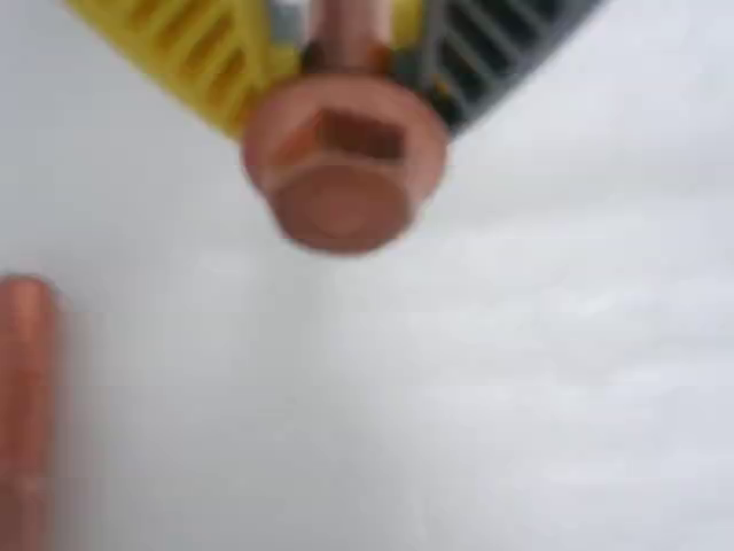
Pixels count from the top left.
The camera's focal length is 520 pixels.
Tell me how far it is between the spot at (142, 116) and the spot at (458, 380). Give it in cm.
About 12.9 cm apart.
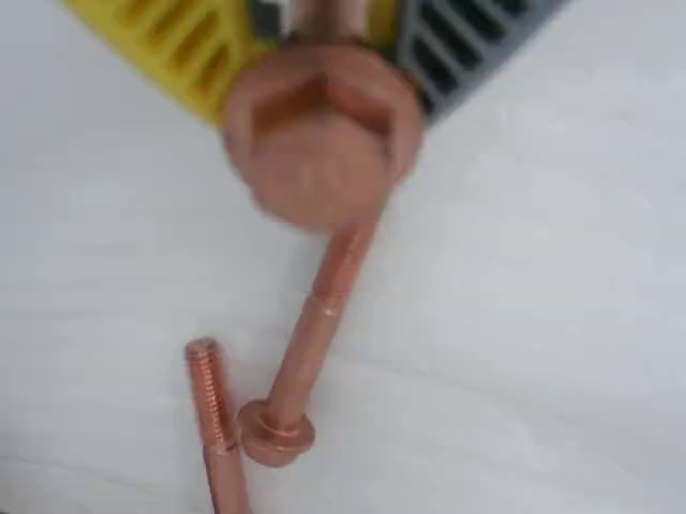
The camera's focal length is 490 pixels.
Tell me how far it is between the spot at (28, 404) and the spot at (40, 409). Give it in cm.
About 0.5 cm apart.
